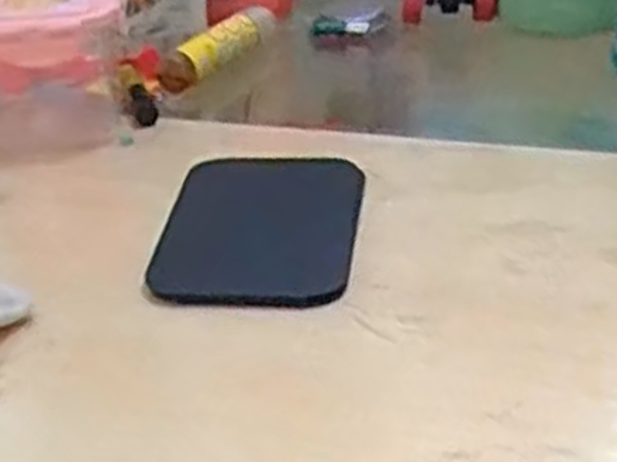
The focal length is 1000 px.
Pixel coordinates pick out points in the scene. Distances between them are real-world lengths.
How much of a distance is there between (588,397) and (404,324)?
9.9 centimetres

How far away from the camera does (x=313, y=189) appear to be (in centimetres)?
62.4

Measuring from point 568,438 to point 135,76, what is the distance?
472mm

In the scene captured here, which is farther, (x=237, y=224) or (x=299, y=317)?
(x=237, y=224)

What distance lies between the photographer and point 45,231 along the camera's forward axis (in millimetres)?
626

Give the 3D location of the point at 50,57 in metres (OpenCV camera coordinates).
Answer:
(-0.169, -0.114, 0.656)

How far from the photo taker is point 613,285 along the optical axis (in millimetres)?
525

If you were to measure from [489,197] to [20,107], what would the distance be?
39.0 centimetres

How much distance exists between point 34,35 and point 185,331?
0.26 metres

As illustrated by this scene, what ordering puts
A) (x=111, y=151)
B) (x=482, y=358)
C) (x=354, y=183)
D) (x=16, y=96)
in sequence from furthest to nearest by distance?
(x=16, y=96)
(x=111, y=151)
(x=354, y=183)
(x=482, y=358)

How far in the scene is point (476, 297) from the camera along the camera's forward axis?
52.3cm

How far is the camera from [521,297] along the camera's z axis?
52.1 centimetres

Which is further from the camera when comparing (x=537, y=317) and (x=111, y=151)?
(x=111, y=151)

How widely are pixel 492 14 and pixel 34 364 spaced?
0.56 metres

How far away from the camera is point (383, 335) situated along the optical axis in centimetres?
50.0

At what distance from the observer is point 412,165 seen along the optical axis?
66.6 cm

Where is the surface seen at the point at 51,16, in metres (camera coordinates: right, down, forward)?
(-0.172, -0.143, 0.672)

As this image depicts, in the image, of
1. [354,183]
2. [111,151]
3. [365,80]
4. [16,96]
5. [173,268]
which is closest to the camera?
[173,268]

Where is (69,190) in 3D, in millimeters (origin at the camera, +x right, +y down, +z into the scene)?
(-161, -27, 670)

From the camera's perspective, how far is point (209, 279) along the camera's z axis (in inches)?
21.60

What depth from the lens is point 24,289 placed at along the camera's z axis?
0.56m

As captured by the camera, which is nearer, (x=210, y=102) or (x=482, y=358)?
(x=482, y=358)

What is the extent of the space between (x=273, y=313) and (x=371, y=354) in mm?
65
